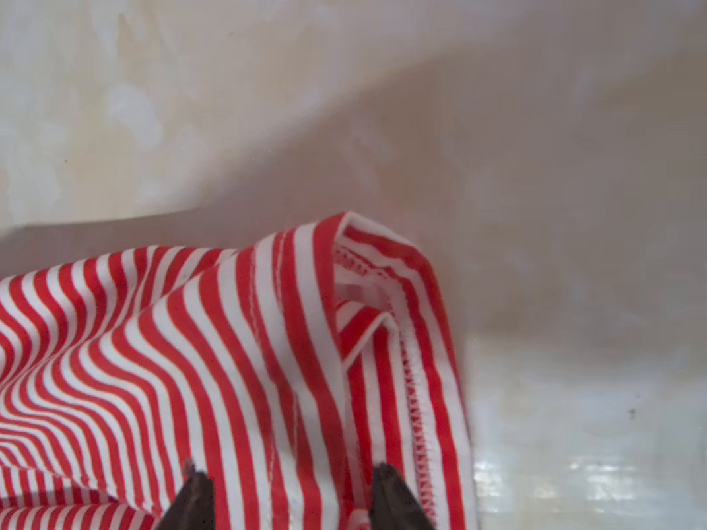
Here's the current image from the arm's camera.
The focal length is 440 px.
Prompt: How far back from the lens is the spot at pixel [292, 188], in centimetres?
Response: It's about 14 cm away.

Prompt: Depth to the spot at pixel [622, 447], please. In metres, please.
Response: It's 0.13 m away.

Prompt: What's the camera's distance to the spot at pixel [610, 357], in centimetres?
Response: 13 cm.

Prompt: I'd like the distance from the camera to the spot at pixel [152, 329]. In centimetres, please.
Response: It's roughly 12 cm from the lens.

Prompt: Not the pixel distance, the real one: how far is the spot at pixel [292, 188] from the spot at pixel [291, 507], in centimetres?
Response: approx 9 cm

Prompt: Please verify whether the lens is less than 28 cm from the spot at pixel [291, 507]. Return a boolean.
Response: True

